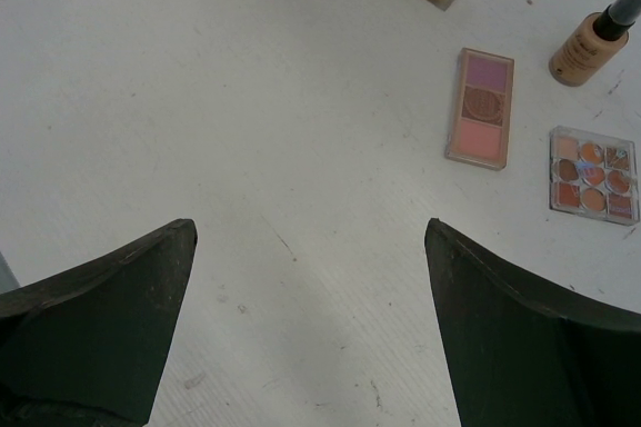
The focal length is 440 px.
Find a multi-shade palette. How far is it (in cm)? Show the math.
Position in the image: (592, 166)
Edge pixels: (550, 176), (636, 176)
Size in pixels = 636 - 550 = 86 px
True size: about 7.1 cm
Depth = focal length * true size / size in pixels = 440 * 7.1 / 86 = 36.3 cm
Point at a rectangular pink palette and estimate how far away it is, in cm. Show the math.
Position in the image: (481, 116)
Edge pixels: (455, 105), (510, 113)
Size in pixels = sqrt((510 - 455)^2 + (113 - 105)^2) = 56 px
True size: about 4.5 cm
Depth = focal length * true size / size in pixels = 440 * 4.5 / 56 = 35.4 cm
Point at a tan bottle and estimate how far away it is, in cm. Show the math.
Position in the image: (600, 37)
Edge pixels: (590, 15), (622, 47)
Size in pixels = sqrt((622 - 590)^2 + (47 - 15)^2) = 45 px
True size: about 3.5 cm
Depth = focal length * true size / size in pixels = 440 * 3.5 / 45 = 34.2 cm
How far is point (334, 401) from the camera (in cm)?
27.4
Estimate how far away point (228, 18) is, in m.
0.379
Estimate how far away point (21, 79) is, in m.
0.343
